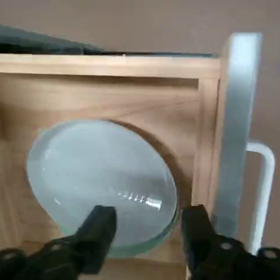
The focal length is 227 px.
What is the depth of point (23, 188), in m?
0.327
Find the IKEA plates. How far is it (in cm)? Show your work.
Position in the image: (101, 178)
Edge pixels: (56, 125), (153, 247)
Span in pixels = √((153 − 56)² + (247 − 125)²) = 156 px
True span ≈ 18.9 cm
Depth = focal length × true span ÷ span in pixels = 227 × 18.9 ÷ 156 = 27.5 cm
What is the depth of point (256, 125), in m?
0.420
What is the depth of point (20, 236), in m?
0.348
